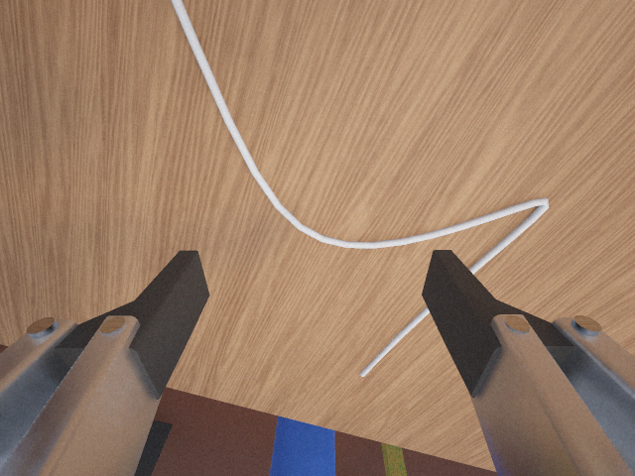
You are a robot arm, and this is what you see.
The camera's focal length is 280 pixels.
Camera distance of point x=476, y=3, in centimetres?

I'd estimate 11.7 centimetres.

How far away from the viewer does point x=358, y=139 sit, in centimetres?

Estimated at 14.7 centimetres.

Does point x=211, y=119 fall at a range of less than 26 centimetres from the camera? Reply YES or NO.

YES.

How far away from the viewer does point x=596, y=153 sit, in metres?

Estimated at 0.147 metres.

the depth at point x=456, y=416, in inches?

Roughly 11.4 inches from the viewpoint.

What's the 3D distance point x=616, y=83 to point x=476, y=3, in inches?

3.1 inches or so.

